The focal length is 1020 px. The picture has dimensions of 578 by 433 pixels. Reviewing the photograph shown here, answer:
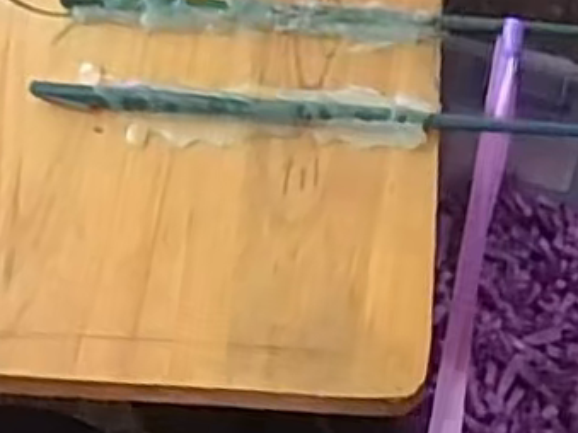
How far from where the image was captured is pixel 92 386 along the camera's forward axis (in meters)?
0.357

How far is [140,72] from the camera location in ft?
1.394

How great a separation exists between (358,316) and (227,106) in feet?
0.332

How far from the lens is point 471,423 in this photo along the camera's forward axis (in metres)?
0.910

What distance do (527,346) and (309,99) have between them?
0.629m

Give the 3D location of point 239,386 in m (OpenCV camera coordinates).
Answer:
(-0.017, 0.058, 0.350)

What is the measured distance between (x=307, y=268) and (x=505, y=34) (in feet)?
0.421

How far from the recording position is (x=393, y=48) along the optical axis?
16.60 inches

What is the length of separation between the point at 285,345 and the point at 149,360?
0.157 ft

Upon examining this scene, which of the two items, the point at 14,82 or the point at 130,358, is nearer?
the point at 130,358

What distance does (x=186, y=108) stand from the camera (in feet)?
1.333

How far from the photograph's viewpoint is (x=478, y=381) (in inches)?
36.58

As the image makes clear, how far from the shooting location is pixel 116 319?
0.364 meters

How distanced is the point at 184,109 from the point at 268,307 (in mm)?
91

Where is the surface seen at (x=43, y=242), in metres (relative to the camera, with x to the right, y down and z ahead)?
(-0.090, 0.010, 0.383)

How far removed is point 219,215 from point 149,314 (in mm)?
47

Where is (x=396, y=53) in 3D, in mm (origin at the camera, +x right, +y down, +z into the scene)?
(44, -65, 421)

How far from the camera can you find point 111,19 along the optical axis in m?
0.435

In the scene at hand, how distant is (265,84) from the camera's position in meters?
0.414
